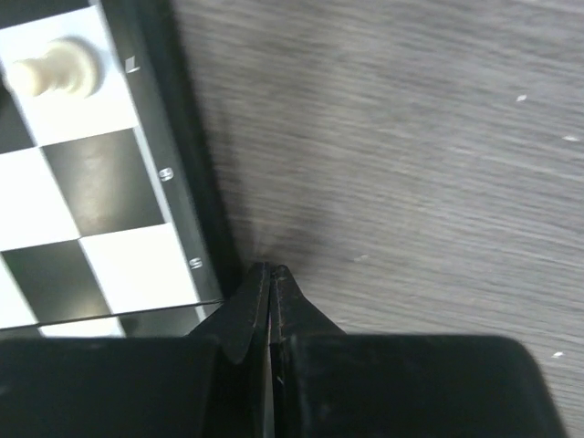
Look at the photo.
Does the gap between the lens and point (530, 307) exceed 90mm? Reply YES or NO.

YES

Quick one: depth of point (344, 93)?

about 123mm

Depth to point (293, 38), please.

about 116mm

